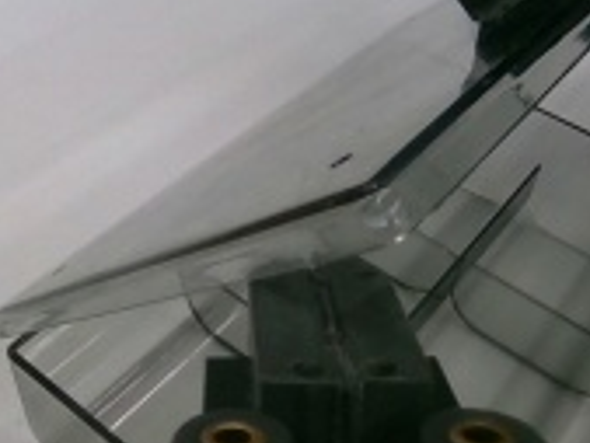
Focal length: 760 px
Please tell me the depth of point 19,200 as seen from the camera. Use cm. It's about 26.1 cm away.
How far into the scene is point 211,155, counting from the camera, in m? It's about 0.292 m away.
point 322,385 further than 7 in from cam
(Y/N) N
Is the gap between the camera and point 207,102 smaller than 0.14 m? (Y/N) N
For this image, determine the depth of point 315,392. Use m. I'd estimate 0.075 m.
